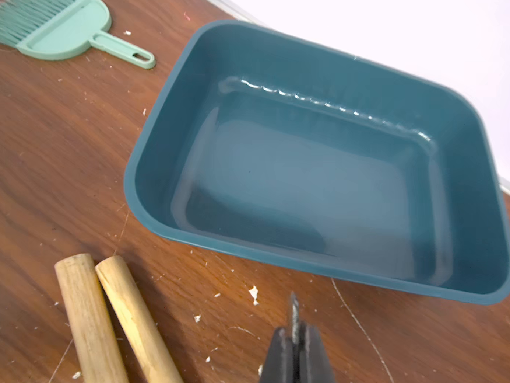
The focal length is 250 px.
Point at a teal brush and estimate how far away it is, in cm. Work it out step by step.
Pixel: (51, 21)
Edge pixels: (3, 1), (154, 63)
Size in pixels = √((154 − 3)² + (63 − 1)²) = 163 px
True size ≈ 20.6 cm
Depth = focal length × true size / size in pixels = 250 × 20.6 / 163 = 31.6 cm
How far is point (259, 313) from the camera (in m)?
0.24
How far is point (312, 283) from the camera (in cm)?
25.9
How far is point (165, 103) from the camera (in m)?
0.22
